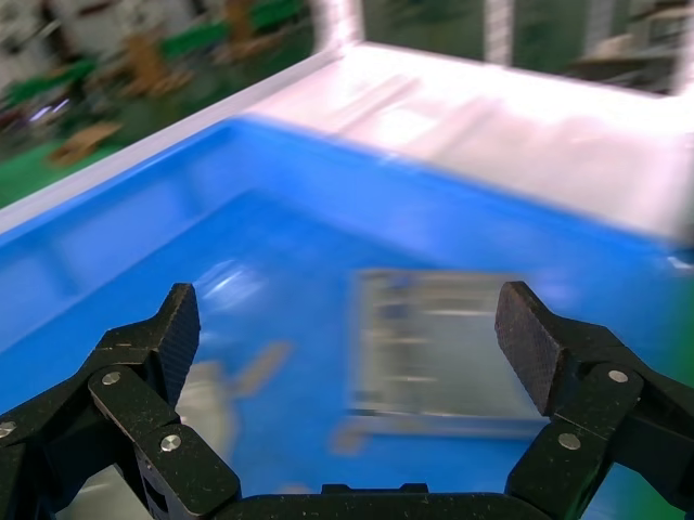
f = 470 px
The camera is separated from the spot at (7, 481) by 0.08 m.
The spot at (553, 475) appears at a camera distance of 0.08 m.
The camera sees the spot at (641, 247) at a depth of 0.29 m.
